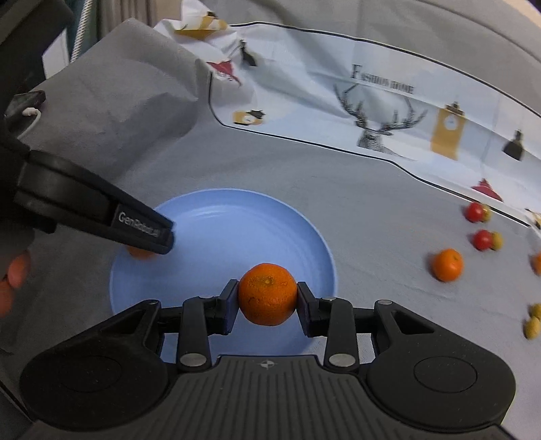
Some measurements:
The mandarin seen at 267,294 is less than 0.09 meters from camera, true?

Nope.

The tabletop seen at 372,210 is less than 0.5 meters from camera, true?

Yep.

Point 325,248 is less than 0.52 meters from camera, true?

Yep.

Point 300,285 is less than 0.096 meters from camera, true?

Nope.

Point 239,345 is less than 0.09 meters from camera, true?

Nope.

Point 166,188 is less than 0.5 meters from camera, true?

Yep.

